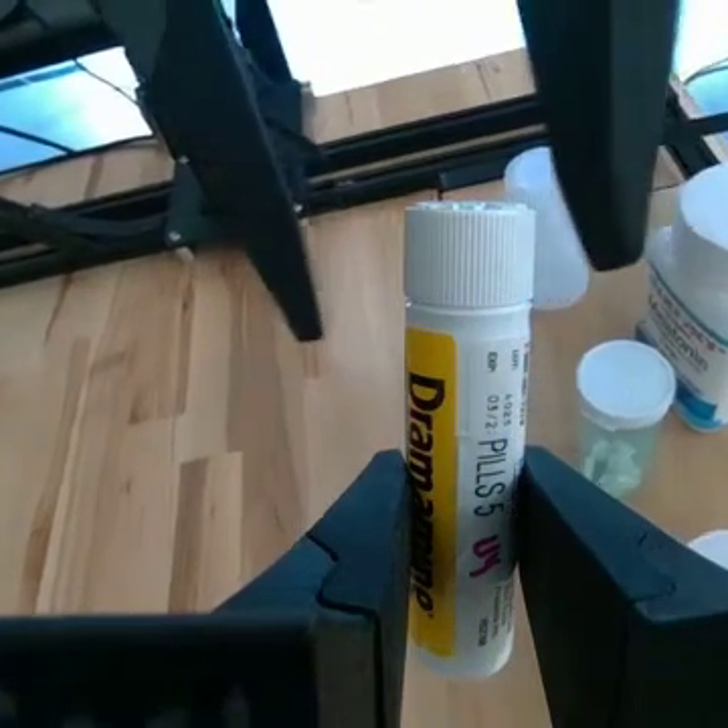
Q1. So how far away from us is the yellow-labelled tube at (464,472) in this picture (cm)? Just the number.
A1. 9

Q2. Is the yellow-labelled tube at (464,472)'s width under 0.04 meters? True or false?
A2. true

